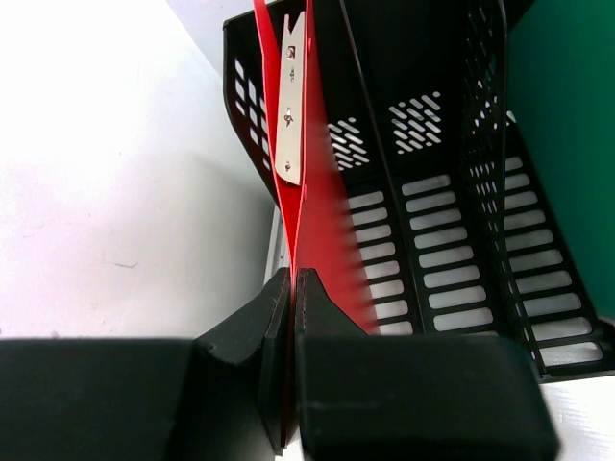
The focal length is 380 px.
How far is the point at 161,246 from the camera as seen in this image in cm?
40.7

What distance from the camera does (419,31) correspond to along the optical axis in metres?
0.28

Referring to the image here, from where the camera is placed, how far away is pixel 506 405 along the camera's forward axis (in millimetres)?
30

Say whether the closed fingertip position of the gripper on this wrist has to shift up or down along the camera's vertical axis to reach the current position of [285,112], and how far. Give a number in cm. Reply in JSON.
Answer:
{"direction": "up", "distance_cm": 6.7}

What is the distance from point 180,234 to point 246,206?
0.16 m

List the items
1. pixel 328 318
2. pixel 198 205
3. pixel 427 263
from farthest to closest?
pixel 198 205 → pixel 427 263 → pixel 328 318

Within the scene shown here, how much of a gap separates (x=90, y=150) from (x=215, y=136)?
20.7cm

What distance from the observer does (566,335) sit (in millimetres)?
357

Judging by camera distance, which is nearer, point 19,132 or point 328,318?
point 328,318

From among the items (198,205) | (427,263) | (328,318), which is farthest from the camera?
(198,205)

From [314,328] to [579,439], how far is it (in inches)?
14.69

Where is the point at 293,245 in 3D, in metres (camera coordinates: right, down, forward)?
(-0.006, 0.003, 0.134)

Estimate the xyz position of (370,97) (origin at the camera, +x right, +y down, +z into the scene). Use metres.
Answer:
(0.055, -0.125, 0.339)

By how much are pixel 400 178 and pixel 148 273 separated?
30.9cm

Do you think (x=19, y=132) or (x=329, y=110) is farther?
(x=329, y=110)

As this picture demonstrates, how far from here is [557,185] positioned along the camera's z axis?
37.2 centimetres

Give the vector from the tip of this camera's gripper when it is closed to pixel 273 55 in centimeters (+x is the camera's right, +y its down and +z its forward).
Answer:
(-1.1, -9.8, 2.0)

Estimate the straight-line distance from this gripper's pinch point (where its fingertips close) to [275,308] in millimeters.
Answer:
47

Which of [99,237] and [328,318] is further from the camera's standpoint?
[99,237]

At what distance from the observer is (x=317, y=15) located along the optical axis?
26.1 centimetres

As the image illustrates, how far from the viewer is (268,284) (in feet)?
0.41

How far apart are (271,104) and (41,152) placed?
235 millimetres

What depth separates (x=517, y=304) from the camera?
13.85 inches

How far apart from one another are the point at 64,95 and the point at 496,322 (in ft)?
1.48

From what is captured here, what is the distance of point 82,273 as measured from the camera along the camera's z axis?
0.32 meters

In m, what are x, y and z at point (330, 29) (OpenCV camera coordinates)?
(0.015, -0.151, 0.273)

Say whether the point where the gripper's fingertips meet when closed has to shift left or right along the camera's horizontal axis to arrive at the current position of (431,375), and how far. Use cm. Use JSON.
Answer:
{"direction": "right", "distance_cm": 1.6}
